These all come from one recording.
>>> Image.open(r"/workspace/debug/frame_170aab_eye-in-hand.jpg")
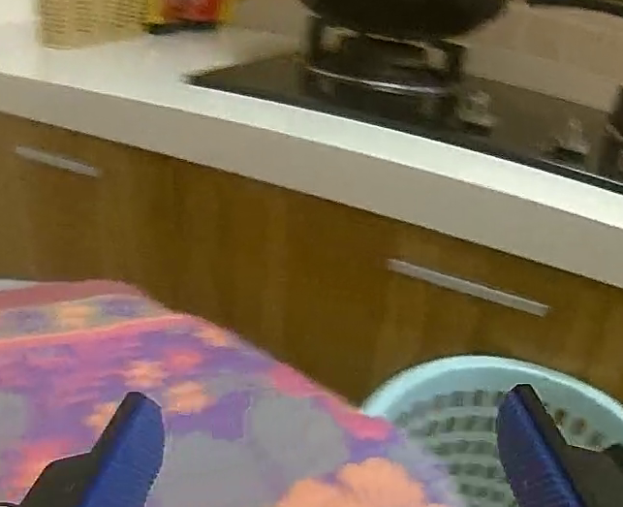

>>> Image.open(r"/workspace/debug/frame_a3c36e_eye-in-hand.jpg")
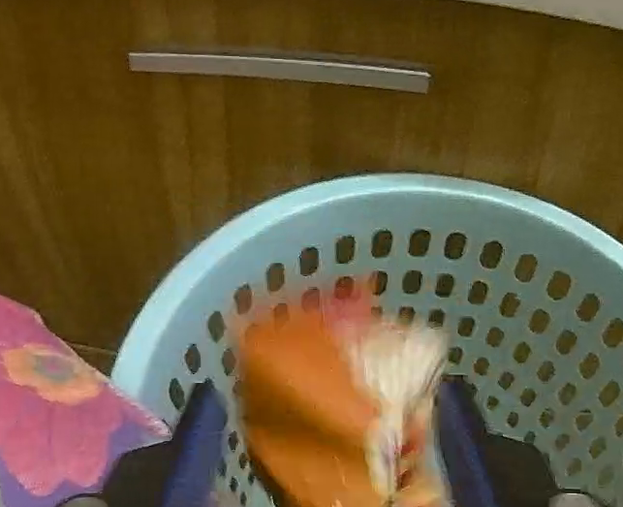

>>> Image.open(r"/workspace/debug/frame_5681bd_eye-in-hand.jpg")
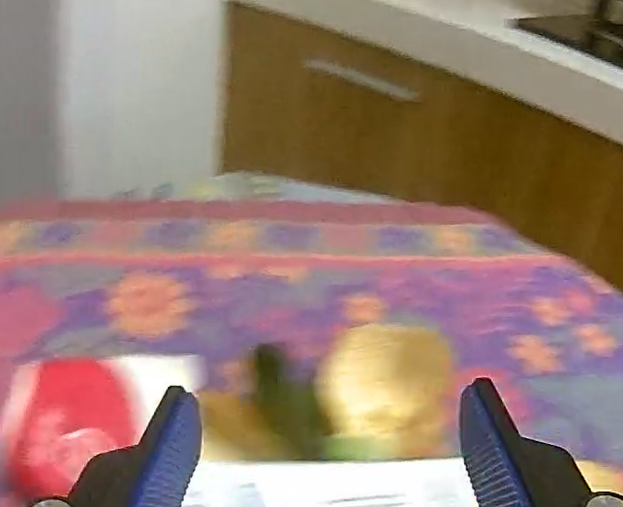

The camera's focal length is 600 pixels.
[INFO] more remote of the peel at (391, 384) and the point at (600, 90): The point at (600, 90).
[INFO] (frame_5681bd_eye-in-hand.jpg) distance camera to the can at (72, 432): 0.207 meters.
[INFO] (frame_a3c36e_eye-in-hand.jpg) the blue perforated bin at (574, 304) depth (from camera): 0.302 meters.
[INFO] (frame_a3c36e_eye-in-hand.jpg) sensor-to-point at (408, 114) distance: 0.286 meters.
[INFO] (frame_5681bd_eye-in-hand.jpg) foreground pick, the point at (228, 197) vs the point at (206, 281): The point at (206, 281).
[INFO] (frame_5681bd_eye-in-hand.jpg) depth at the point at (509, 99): 0.550 meters.
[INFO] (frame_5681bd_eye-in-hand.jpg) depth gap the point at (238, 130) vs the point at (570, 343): 0.475 meters.
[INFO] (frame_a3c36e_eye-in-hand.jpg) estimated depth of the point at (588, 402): 0.310 meters.
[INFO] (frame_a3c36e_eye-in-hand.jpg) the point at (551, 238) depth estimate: 0.293 meters.
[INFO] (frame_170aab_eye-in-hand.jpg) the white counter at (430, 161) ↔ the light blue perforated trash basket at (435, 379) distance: 0.186 meters.
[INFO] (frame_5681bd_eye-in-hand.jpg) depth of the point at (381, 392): 0.254 meters.
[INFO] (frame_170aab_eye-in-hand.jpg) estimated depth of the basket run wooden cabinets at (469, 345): 0.537 meters.
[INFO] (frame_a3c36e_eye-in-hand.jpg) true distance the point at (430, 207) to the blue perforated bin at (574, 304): 0.096 meters.
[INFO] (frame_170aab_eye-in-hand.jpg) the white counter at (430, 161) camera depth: 0.494 meters.
